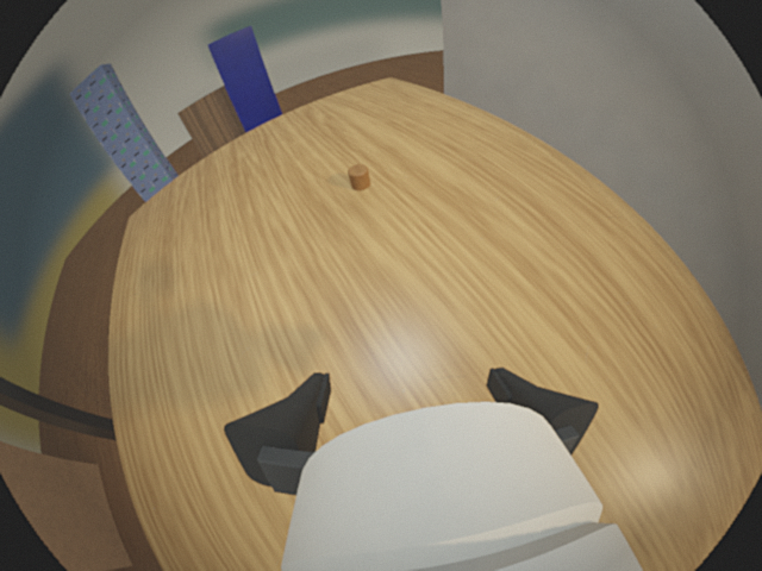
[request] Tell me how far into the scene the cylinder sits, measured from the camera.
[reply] 28.0 cm
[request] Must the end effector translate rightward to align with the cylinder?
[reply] no
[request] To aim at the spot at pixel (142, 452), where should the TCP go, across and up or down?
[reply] left by 27.6 cm and down by 15.4 cm
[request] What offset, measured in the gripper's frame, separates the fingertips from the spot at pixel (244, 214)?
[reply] left by 19.1 cm, up by 7.2 cm and forward by 24.0 cm
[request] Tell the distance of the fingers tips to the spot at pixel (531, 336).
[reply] 13.9 cm
